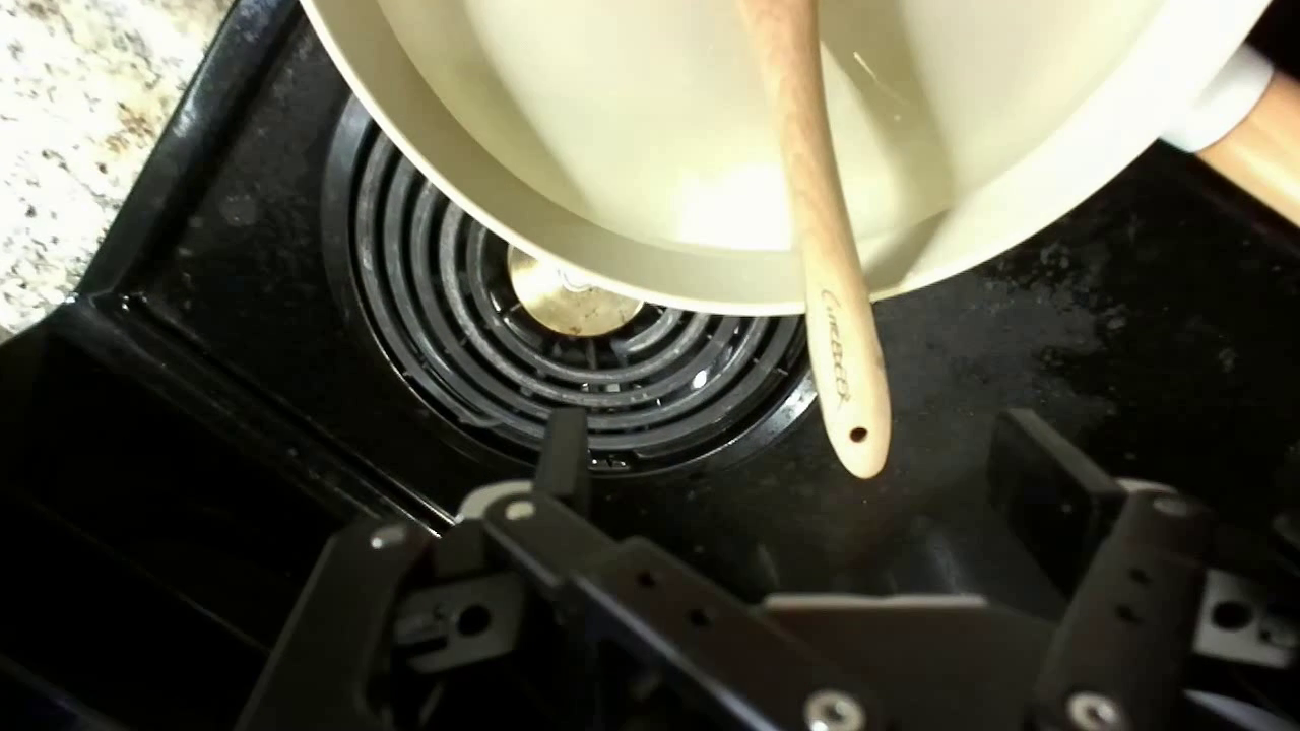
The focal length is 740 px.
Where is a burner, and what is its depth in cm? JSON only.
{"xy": [512, 343], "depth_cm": 32.7}
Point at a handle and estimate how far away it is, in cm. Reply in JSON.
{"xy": [846, 356], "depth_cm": 19.8}
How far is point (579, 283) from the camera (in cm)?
30.9
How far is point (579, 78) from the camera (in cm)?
26.9
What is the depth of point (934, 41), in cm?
25.1
